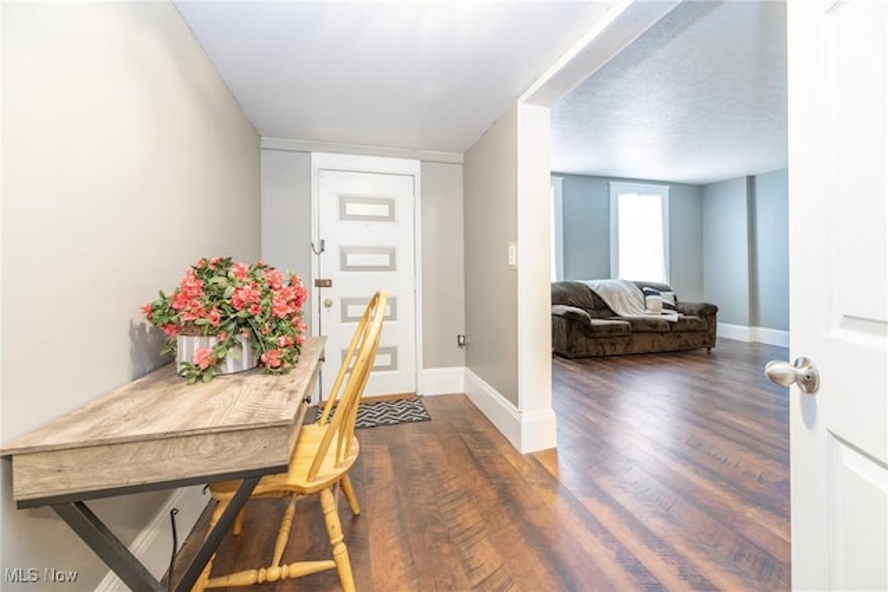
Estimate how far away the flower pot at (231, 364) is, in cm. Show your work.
Opposite edges: (175, 357), (257, 356)
Real size: about 25.3 cm
Size in the image = sqrt((257 - 175)^2 + (357 - 356)^2) = 82 px
Focal length: about 370 px
Depth = focal length * real size / size in the image = 370 * 25.3 / 82 = 114.2 cm
